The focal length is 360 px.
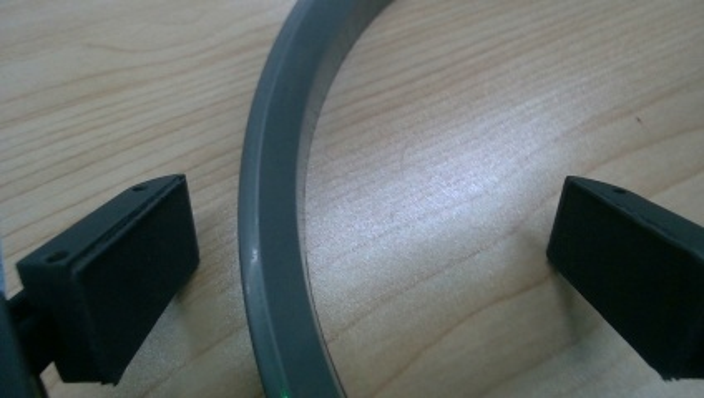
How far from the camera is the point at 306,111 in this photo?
3.56 inches

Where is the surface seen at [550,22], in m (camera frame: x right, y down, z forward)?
(0.072, -0.063, 0.127)

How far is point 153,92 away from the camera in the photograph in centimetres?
11.2

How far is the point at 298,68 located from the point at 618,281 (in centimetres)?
8.4

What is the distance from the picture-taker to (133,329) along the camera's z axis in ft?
0.207

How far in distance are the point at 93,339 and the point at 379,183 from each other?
0.072m

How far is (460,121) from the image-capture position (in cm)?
11.1

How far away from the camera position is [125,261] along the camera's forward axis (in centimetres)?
6.1

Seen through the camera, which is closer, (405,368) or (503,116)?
(405,368)

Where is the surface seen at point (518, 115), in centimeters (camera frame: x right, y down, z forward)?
(5.3, -2.6, 11.2)

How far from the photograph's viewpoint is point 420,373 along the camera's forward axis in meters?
0.085

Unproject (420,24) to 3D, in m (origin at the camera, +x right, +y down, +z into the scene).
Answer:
(0.025, -0.061, 0.125)

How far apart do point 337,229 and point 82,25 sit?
0.372 feet

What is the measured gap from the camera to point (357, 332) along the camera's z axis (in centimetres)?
8.8

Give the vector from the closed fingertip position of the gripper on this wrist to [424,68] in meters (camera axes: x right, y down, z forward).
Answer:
(0.014, -0.049, 0.006)

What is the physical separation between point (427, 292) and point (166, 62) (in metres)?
0.108

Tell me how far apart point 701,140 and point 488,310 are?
90mm

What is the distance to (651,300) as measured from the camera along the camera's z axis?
62mm

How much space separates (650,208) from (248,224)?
77 mm

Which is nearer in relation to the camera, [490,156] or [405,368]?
[405,368]

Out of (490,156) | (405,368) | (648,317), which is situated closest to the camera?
(648,317)

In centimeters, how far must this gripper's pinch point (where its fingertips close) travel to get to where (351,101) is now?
3.8

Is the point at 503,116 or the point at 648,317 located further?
the point at 503,116

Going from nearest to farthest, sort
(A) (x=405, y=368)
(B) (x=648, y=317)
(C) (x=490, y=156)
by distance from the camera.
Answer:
(B) (x=648, y=317), (A) (x=405, y=368), (C) (x=490, y=156)

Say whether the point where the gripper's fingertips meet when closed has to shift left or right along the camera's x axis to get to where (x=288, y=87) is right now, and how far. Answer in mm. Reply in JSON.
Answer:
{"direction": "left", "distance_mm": 26}

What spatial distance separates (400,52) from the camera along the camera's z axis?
0.120m

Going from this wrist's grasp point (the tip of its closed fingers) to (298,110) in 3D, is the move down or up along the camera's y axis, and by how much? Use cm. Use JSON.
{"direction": "up", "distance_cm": 2.8}
